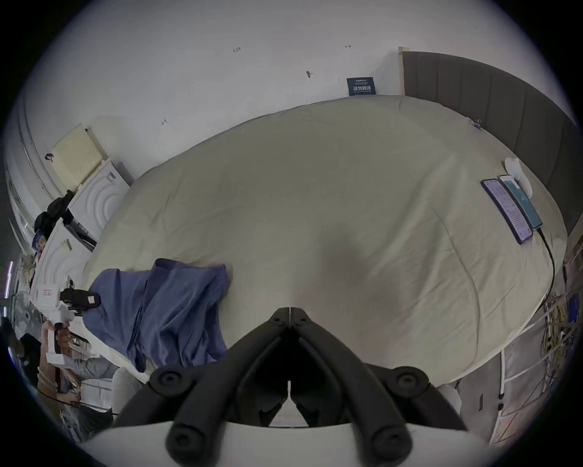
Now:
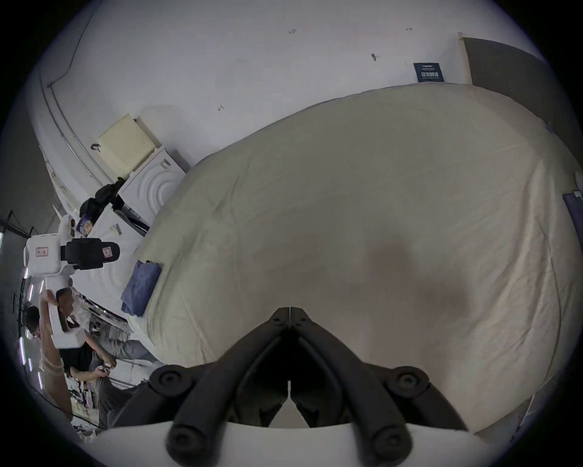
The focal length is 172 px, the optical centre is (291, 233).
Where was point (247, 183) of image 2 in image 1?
[178, 197]
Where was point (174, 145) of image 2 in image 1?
[119, 157]
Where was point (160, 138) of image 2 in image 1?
[108, 150]
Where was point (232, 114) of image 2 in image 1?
[174, 128]
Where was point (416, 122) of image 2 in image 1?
[323, 135]
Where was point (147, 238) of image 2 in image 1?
[94, 253]
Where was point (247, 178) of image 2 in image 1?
[178, 193]
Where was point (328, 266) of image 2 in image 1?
[224, 259]
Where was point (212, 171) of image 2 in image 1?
[151, 186]
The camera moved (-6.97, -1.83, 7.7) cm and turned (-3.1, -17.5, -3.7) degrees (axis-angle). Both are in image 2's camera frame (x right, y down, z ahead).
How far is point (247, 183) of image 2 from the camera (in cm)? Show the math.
Match in image 1: (178, 197)
Lens distortion: too large to triangulate
Estimated depth: about 43.6 cm
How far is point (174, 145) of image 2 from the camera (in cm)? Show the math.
Match in image 1: (119, 157)
Lens distortion: too large to triangulate
Estimated depth: about 114.6 cm
